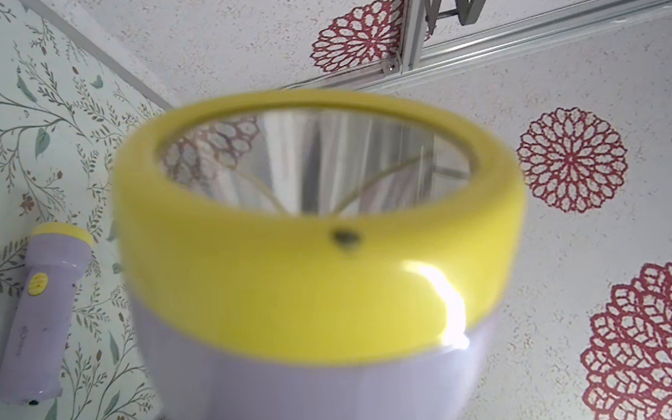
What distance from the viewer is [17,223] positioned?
304 mm

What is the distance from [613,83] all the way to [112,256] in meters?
0.788

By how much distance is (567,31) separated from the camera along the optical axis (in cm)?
70.4

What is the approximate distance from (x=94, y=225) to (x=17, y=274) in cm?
10.1

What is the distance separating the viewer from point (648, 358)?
665mm

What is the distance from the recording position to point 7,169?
30.3 cm

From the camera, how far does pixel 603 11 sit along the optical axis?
0.689 m

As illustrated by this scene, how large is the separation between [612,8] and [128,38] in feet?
2.407

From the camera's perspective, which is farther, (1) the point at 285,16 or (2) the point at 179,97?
(2) the point at 179,97

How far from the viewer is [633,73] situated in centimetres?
71.0

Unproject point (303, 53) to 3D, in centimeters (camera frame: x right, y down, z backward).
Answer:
(-5.4, -22.7, -63.3)

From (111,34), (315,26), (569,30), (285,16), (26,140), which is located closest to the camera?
(26,140)

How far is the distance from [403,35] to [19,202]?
0.543m

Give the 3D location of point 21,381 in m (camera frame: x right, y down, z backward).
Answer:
(-0.207, 0.105, -0.259)

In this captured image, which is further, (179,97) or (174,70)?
(179,97)

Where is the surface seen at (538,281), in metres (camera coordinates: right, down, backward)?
(0.324, 0.108, -0.695)

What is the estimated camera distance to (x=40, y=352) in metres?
0.270

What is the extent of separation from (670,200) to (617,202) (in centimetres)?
7.4

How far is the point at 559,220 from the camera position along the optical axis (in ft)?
2.299

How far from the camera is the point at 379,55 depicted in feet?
2.300

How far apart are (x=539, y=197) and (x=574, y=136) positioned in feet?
0.366

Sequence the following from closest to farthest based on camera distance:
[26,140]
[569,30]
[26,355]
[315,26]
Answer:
[26,355] → [26,140] → [315,26] → [569,30]

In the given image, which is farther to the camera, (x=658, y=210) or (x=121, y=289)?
(x=658, y=210)
